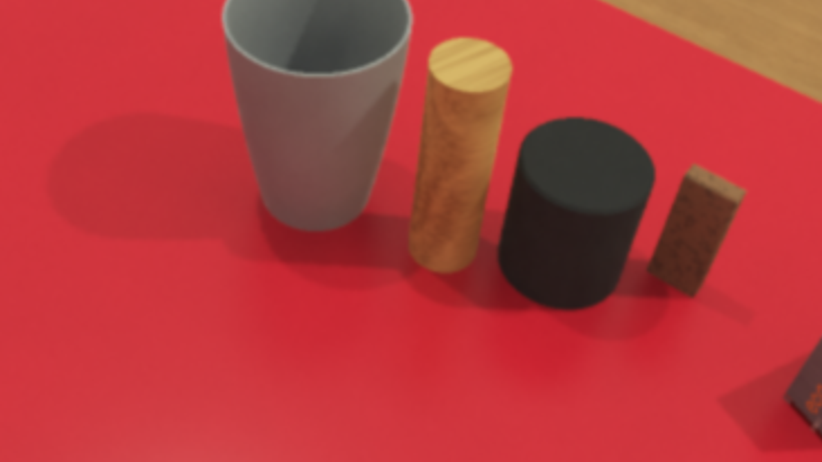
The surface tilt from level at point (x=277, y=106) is 86°.
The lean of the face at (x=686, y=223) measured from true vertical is 0°.
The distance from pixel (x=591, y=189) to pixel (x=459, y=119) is 5.0 centimeters.
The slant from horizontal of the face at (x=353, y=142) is 84°.
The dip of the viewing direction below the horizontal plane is 50°.
